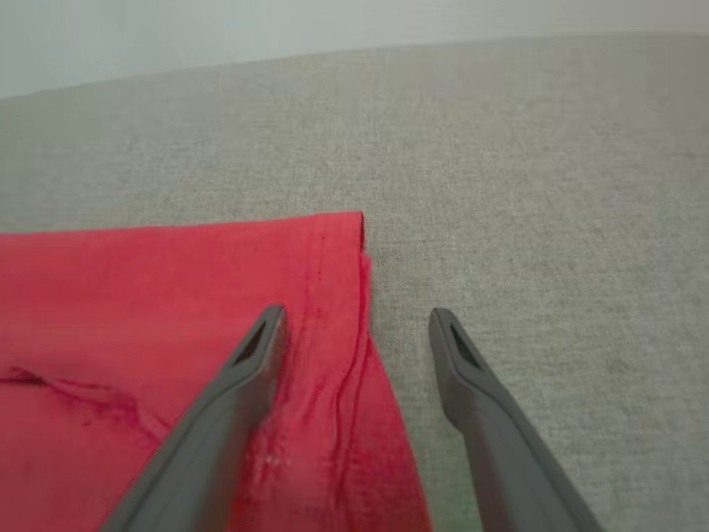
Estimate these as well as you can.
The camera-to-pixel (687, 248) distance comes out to 5.2 inches.
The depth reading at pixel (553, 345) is 4.4 inches.
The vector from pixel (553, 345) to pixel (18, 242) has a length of 8.0 inches.
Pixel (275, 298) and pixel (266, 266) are 0.6 inches apart.
